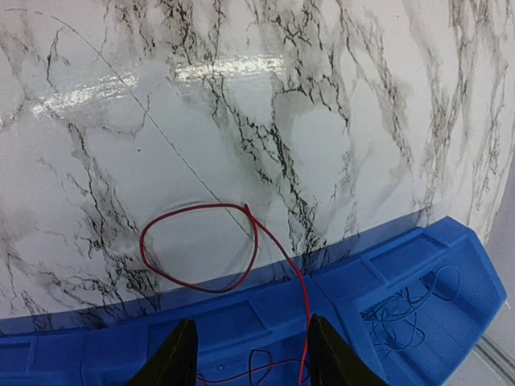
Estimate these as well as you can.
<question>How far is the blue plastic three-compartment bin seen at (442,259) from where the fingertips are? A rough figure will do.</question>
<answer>About 7 inches.</answer>
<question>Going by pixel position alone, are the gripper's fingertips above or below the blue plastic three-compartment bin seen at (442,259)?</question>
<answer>Below.</answer>
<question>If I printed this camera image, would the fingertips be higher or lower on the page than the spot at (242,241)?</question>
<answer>Lower.</answer>
